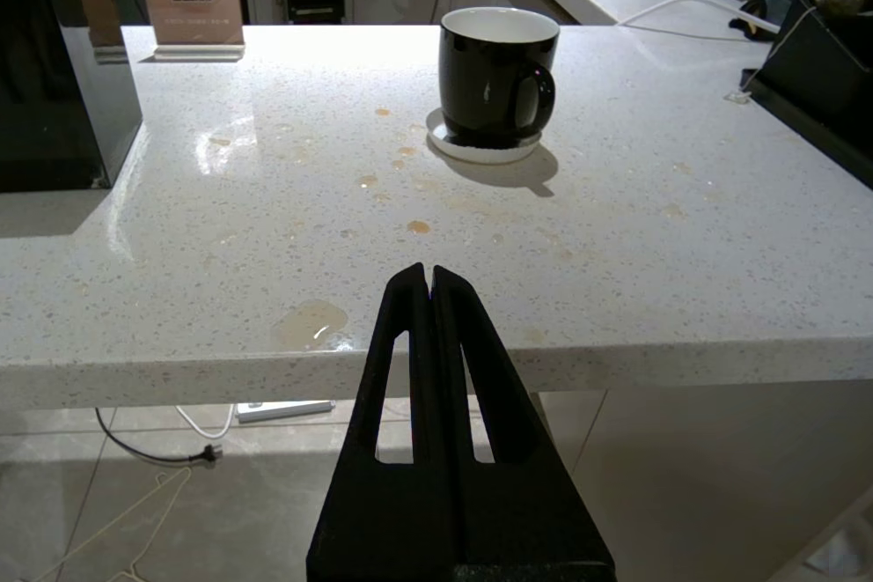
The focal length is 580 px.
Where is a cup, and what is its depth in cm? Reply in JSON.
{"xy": [495, 76], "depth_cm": 43.6}
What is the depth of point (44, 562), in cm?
108.6
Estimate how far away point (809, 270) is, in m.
0.381
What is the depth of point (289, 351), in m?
0.318
